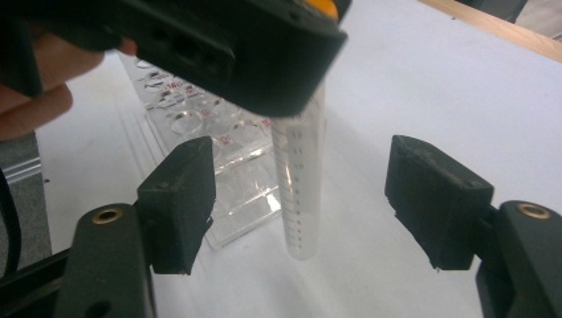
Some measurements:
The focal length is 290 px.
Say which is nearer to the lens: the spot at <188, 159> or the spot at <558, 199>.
the spot at <188, 159>

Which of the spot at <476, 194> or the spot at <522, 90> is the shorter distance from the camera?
the spot at <476, 194>

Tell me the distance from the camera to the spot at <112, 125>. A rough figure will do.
0.25 m

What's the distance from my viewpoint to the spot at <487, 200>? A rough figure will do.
0.07 m

